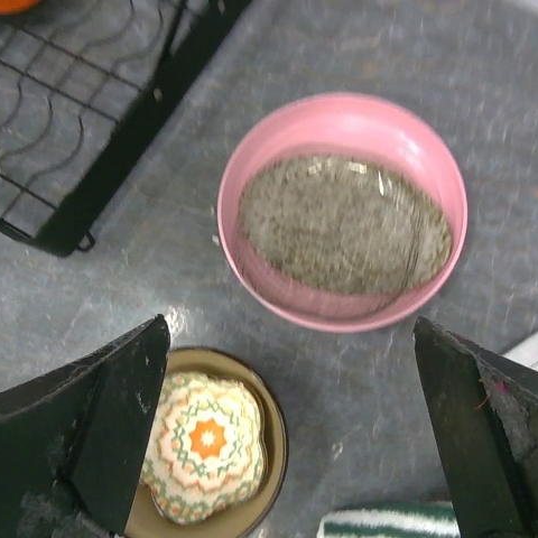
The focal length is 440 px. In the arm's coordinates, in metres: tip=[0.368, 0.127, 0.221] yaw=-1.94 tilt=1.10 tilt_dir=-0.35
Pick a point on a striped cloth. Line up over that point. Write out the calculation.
Striped cloth: pixel (396, 520)
Going straight down, the gripper lands at: (305, 357)
Error right in the image ≈ 0.061 m
Error up in the image ≈ -0.110 m
Image right, in the arm's axes = (cos(yaw), sin(yaw)) = (cos(-1.94), sin(-1.94)) = (-0.361, -0.933)
Image up, in the arm's axes = (-sin(yaw), cos(yaw)) = (0.933, -0.361)
Move = error right × image right + error up × image up = 0.061 × (-0.361, -0.933) + (-0.110) × (0.933, -0.361) = (-0.125, -0.017) m
New position = tip + move = (0.368, 0.127) + (-0.125, -0.017) = (0.243, 0.110) m
Length of the move = √((-0.125)² + (-0.017)²) = 0.126 m
Already lined up (within 0.02 m)? 0.126 ≥ 0.02, so no
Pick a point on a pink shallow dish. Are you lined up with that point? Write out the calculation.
Pink shallow dish: pixel (356, 126)
Going straight down, the gripper lands at: (305, 357)
Error right in the image ≈ 0.049 m
Error up in the image ≈ 0.196 m
Image right, in the arm's axes = (cos(yaw), sin(yaw)) = (cos(-1.94), sin(-1.94)) = (-0.361, -0.933)
Image up, in the arm's axes = (-sin(yaw), cos(yaw)) = (0.933, -0.361)
Move = error right × image right + error up × image up = 0.049 × (-0.361, -0.933) + 0.196 × (0.933, -0.361) = (0.165, -0.116) m
New position = tip + move = (0.368, 0.127) + (0.165, -0.116) = (0.533, 0.011) m
Length of the move = √(0.165² + (-0.116)²) = 0.202 m
Lined up (within 0.02 m)? 0.202 ≥ 0.02, so no
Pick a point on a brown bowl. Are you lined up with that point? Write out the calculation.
Brown bowl: pixel (239, 520)
Going straight down, the gripper lands at: (305, 357)
Error right in the image ≈ -0.041 m
Error up in the image ≈ -0.104 m
Image right, in the arm's axes = (cos(yaw), sin(yaw)) = (cos(-1.94), sin(-1.94)) = (-0.361, -0.933)
Image up, in the arm's axes = (-sin(yaw), cos(yaw)) = (0.933, -0.361)
Move = error right × image right + error up × image up = -0.041 × (-0.361, -0.933) + (-0.104) × (0.933, -0.361) = (-0.082, 0.076) m
New position = tip + move = (0.368, 0.127) + (-0.082, 0.076) = (0.286, 0.203) m
Length of the move = √((-0.082)² + 0.076²) = 0.112 m
Lined up (within 0.02 m)? 0.112 ≥ 0.02, so no
